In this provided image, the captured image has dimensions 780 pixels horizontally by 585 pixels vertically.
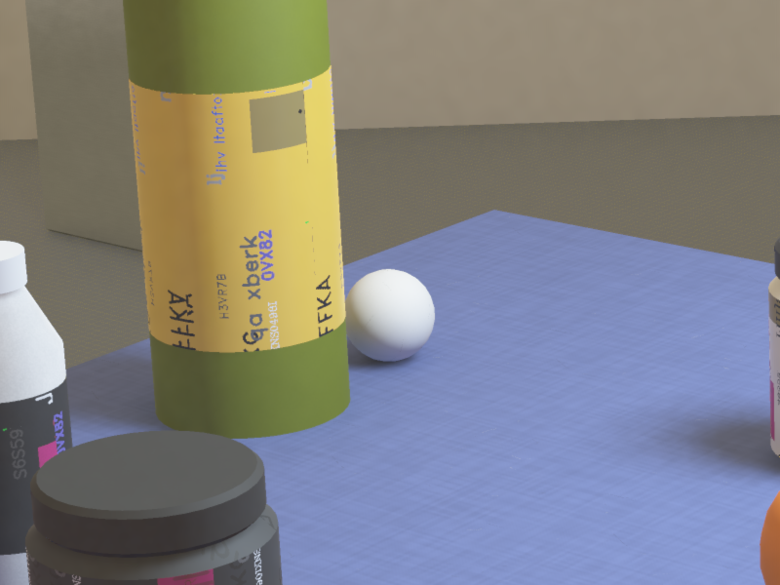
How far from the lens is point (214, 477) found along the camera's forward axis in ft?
2.990

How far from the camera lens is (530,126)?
15.251 feet

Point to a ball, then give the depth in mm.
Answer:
(389, 315), 1384 mm

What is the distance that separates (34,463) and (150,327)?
186mm

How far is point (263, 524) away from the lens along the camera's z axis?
36.16 inches

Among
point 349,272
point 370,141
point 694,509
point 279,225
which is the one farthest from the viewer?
point 370,141

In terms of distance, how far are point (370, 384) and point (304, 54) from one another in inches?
6.85

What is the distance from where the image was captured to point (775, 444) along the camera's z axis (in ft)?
4.104

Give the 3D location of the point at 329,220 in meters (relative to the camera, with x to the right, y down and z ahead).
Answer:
(-0.027, -0.031, 1.317)

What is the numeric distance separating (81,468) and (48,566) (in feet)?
0.119

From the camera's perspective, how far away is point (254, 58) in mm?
1271

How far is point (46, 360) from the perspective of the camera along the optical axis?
3.791 feet

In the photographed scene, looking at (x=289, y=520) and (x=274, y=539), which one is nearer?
(x=274, y=539)

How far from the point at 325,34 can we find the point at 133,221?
282.2cm

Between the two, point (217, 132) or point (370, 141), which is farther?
point (370, 141)

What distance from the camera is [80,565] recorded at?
89.7 cm

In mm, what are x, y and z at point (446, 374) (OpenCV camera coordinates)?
(26, 38, 1387)

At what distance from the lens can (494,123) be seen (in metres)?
4.671
